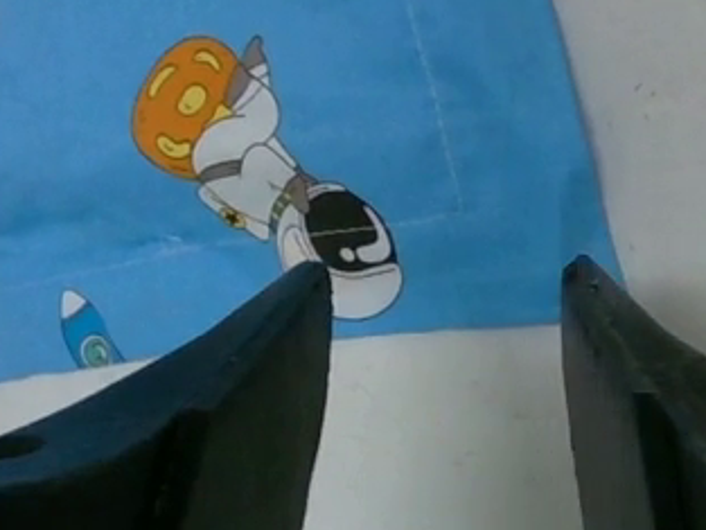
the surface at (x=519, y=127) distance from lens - 7in
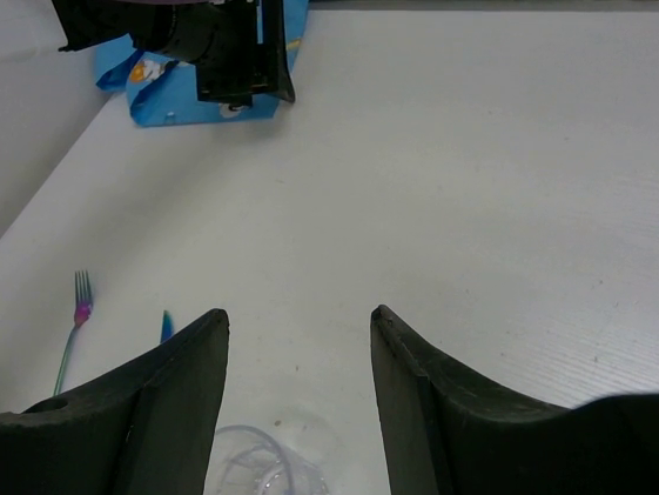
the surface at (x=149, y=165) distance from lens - 24in
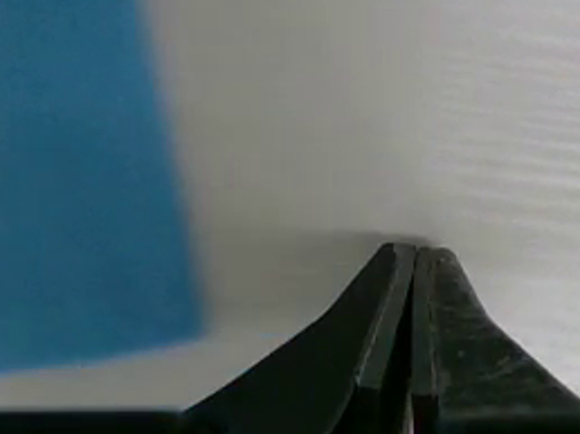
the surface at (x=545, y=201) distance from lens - 6in
